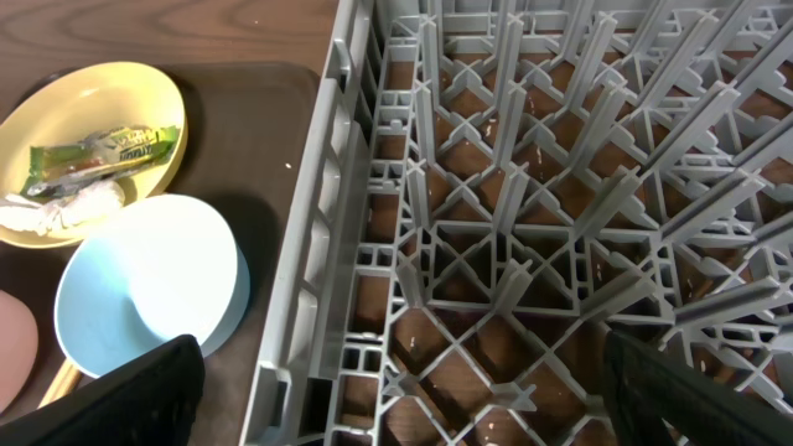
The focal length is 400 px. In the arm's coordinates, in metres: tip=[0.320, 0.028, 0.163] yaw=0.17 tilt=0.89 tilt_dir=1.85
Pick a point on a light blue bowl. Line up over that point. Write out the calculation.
Light blue bowl: at (141, 291)
Where the gripper would land: (429, 397)
Error right in the image ≈ -0.206 m
Error up in the image ≈ 0.068 m
Image right, in the arm's axes = (cos(yaw), sin(yaw)) = (cos(0.17), sin(0.17)) = (0.986, 0.169)
Image up, in the arm's axes = (-sin(yaw), cos(yaw)) = (-0.169, 0.986)
Move = error right × image right + error up × image up = -0.206 × (0.986, 0.169) + 0.068 × (-0.169, 0.986) = (-0.215, 0.032) m
Target = tip + move = (0.320, 0.028) + (-0.215, 0.032) = (0.105, 0.060) m
Distance to move = √((-0.215)² + 0.032²) = 0.217 m
Lined up already (within 0.02 m)? 0.217 ≥ 0.02, so no
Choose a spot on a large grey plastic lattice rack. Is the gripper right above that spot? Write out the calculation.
Large grey plastic lattice rack: at (544, 248)
Where the gripper would land: (429, 397)
Error right in the image ≈ 0.080 m
Error up in the image ≈ 0.091 m
Image right, in the arm's axes = (cos(yaw), sin(yaw)) = (cos(0.17), sin(0.17)) = (0.986, 0.169)
Image up, in the arm's axes = (-sin(yaw), cos(yaw)) = (-0.169, 0.986)
Move = error right × image right + error up × image up = 0.080 × (0.986, 0.169) + 0.091 × (-0.169, 0.986) = (0.064, 0.103) m
Target = tip + move = (0.320, 0.028) + (0.064, 0.103) = (0.384, 0.131) m
Distance to move = √(0.064² + 0.103²) = 0.121 m
Lined up (within 0.02 m)? 0.121 ≥ 0.02, so no
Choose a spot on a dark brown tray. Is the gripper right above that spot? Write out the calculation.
Dark brown tray: at (268, 136)
Where the gripper would land: (429, 397)
Error right in the image ≈ -0.133 m
Error up in the image ≈ 0.203 m
Image right, in the arm's axes = (cos(yaw), sin(yaw)) = (cos(0.17), sin(0.17)) = (0.986, 0.169)
Image up, in the arm's axes = (-sin(yaw), cos(yaw)) = (-0.169, 0.986)
Move = error right × image right + error up × image up = -0.133 × (0.986, 0.169) + 0.203 × (-0.169, 0.986) = (-0.165, 0.178) m
Target = tip + move = (0.320, 0.028) + (-0.165, 0.178) = (0.155, 0.206) m
Distance to move = √((-0.165)² + 0.178²) = 0.243 m
Lined up (within 0.02 m)? 0.243 ≥ 0.02, so no
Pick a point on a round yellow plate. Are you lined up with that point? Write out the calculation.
Round yellow plate: at (136, 92)
Where the gripper would land: (429, 397)
Error right in the image ≈ -0.263 m
Error up in the image ≈ 0.255 m
Image right, in the arm's axes = (cos(yaw), sin(yaw)) = (cos(0.17), sin(0.17)) = (0.986, 0.169)
Image up, in the arm's axes = (-sin(yaw), cos(yaw)) = (-0.169, 0.986)
Move = error right × image right + error up × image up = -0.263 × (0.986, 0.169) + 0.255 × (-0.169, 0.986) = (-0.302, 0.207) m
Target = tip + move = (0.320, 0.028) + (-0.302, 0.207) = (0.018, 0.235) m
Distance to move = √((-0.302)² + 0.207²) = 0.366 m
Lined up (within 0.02 m)? 0.366 ≥ 0.02, so no
